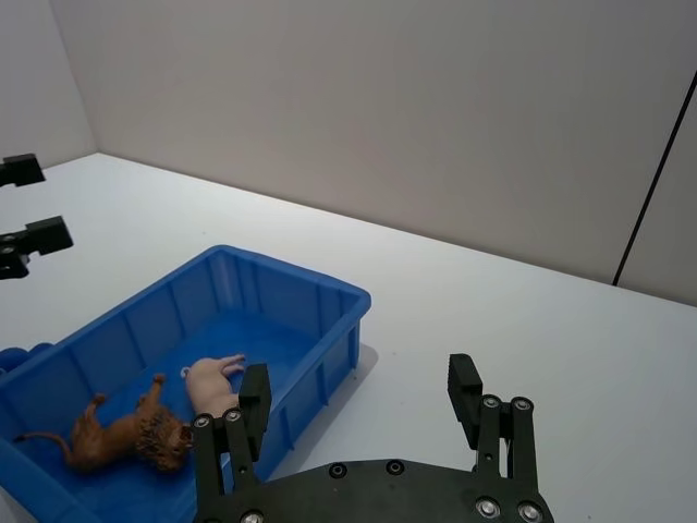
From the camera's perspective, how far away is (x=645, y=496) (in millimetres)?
285

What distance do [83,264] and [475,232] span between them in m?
0.499

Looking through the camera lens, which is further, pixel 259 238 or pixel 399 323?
pixel 259 238

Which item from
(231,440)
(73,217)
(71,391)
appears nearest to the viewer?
(231,440)

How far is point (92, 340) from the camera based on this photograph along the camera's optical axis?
0.325 meters

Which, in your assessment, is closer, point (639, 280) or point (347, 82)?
point (639, 280)

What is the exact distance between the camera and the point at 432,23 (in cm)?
45.6

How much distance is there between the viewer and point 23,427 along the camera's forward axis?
0.964 ft

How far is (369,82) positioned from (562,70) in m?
0.216

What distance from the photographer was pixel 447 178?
533 millimetres

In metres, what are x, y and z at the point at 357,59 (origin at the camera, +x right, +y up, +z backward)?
(0.014, 0.246, -0.518)

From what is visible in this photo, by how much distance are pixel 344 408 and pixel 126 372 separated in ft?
0.610

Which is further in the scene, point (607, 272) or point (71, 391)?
point (607, 272)

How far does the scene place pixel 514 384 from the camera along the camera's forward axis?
1.205ft

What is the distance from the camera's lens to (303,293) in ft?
1.292

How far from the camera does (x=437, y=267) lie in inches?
20.49

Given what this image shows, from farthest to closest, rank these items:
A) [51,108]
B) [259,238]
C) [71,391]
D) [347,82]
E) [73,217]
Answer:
[51,108] → [73,217] → [259,238] → [347,82] → [71,391]

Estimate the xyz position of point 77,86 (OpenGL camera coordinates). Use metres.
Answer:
(-0.519, 0.340, -0.822)

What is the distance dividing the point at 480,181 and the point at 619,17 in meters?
0.199

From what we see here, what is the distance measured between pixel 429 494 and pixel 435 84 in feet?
1.549

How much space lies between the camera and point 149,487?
0.292 metres

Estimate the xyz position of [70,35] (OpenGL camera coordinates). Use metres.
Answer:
(-0.502, 0.412, -0.772)

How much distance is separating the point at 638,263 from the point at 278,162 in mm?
493
